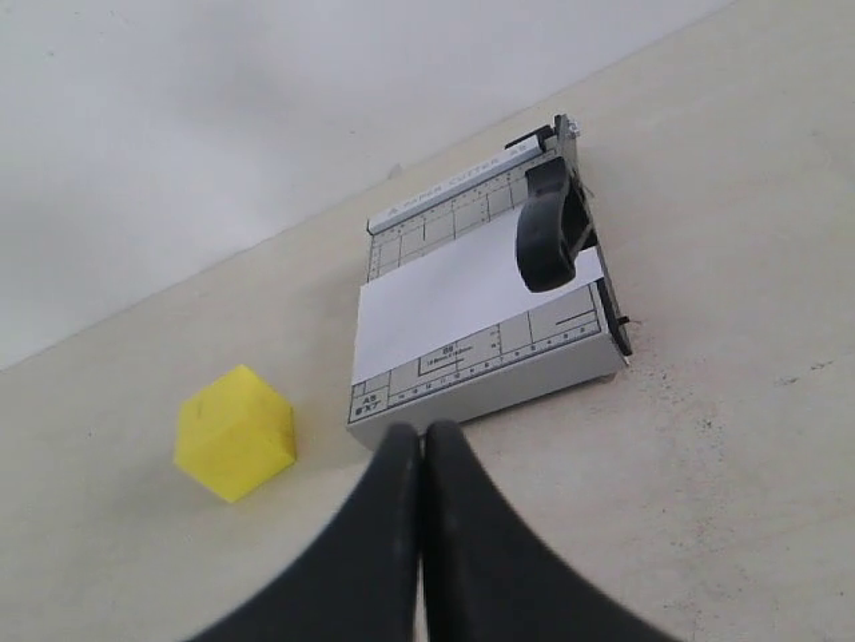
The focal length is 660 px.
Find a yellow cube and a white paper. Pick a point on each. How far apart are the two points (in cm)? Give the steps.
Yellow cube: at (235, 424), depth ~ 45.8 cm
White paper: at (464, 288), depth ~ 45.3 cm
Offset across the image ~ 18.4 cm
Depth offset = 45.8 - 45.3 = 0.5 cm
Total distance = sqrt(offset across the image**2 + depth offset**2) = sqrt(18.4**2 + 0.5**2) = 18.4 cm
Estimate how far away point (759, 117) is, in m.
0.467
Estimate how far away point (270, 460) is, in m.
0.483
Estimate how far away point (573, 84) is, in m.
0.643
